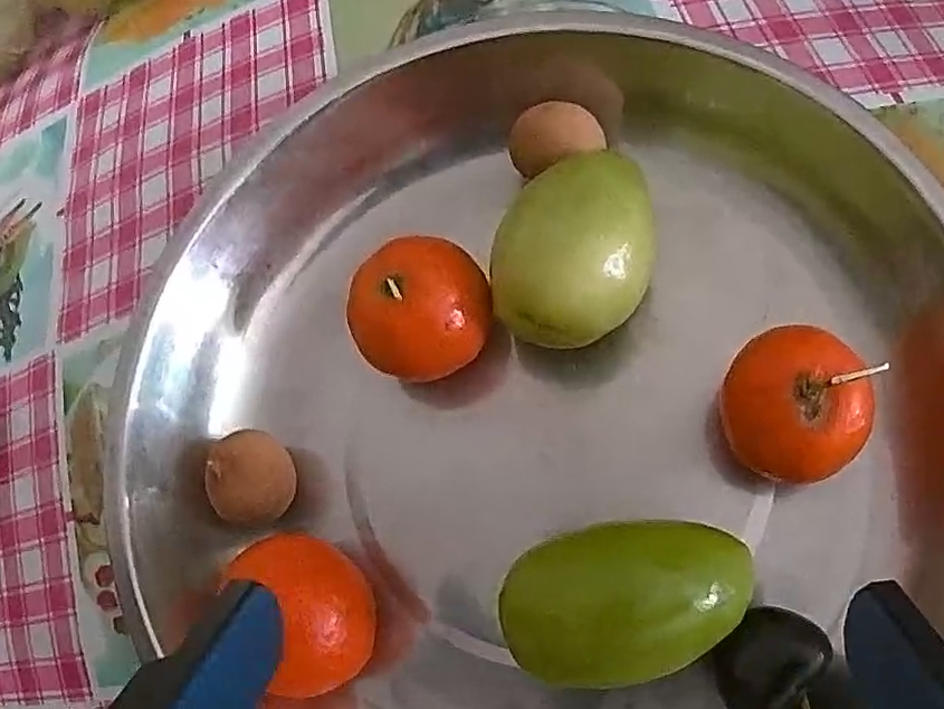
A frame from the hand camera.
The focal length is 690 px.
Q1. Which half, bottom or top, does the green mango occupy after the frame is given a three-quarter turn anticlockwise?
A1. bottom

Q2. Moving the stemmed cherry at pixel (770,674) away from the photo's centre by pulling: which side is the puller on, right or left?
A2. right

Q3. If the green mango and the stemmed cherry at pixel (770,674) were swept leftward together in the camera's view, which of the stemmed cherry at pixel (770,674) or the green mango would be at the back, liable to be bumped from behind?
A3. the stemmed cherry

Q4. Sorting detections by x descending, would the steel plate at pixel (897,230) come after or before an object sitting exactly at the image centre?
A4. before

